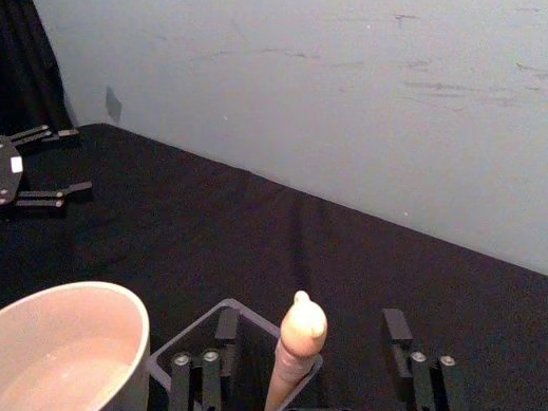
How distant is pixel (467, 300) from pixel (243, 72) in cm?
37.6 centimeters
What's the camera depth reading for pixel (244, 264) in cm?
43.5 centimeters
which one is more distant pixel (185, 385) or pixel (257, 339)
Pixel (257, 339)
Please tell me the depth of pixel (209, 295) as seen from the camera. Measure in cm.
40.1 centimeters
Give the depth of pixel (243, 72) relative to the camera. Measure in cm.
53.7 centimeters
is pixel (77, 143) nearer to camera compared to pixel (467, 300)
No
